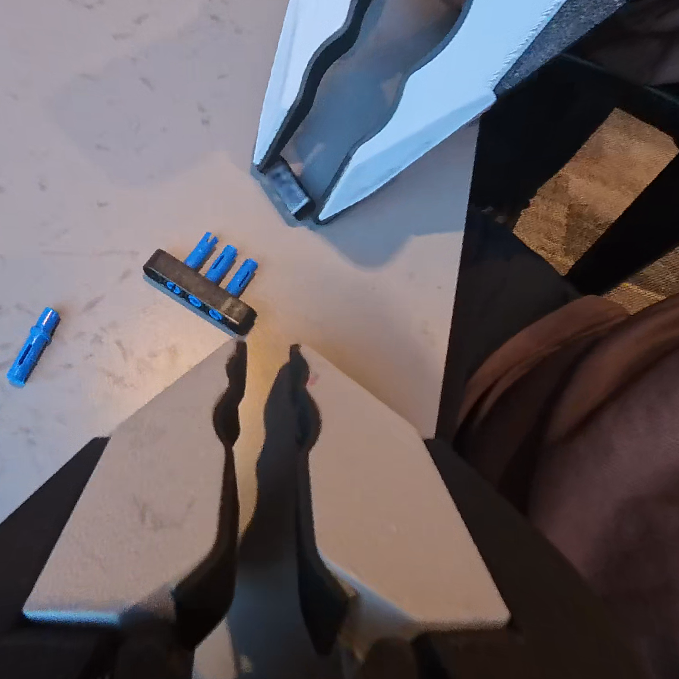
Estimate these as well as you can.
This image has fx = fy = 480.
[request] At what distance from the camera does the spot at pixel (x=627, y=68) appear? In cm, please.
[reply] 29 cm
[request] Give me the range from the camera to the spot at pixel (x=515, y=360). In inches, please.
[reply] 12 in
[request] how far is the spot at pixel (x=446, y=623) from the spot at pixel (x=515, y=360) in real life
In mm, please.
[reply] 262 mm
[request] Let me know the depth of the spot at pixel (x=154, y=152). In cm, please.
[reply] 17 cm
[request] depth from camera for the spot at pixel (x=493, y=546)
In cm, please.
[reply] 7 cm
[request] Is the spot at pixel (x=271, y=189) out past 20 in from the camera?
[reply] no
